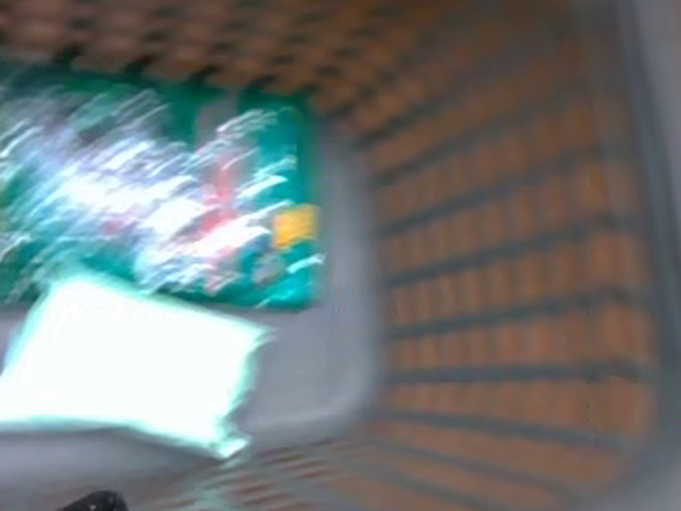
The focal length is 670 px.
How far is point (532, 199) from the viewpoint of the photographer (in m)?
0.333

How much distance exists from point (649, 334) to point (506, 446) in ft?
0.319

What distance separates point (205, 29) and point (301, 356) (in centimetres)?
19.9

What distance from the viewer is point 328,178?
0.453m

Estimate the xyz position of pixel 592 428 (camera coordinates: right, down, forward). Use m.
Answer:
(0.113, 0.078, 0.281)

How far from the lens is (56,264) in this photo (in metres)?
0.391

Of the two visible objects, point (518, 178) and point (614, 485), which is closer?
point (614, 485)

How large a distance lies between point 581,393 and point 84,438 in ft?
0.856

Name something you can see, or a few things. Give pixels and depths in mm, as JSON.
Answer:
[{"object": "shiny green packet", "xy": [68, 201], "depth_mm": 400}, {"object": "small white packet", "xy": [127, 366], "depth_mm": 394}]

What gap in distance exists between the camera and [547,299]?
323 millimetres

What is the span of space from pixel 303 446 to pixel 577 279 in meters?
0.206

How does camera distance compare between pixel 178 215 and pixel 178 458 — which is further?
pixel 178 215

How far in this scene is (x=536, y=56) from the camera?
328 mm

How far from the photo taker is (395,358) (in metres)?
0.428

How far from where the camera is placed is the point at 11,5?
0.339 m

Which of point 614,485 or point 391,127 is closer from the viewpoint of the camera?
point 614,485

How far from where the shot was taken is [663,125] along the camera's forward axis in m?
0.270

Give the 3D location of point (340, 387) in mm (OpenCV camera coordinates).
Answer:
(1, 87, 439)
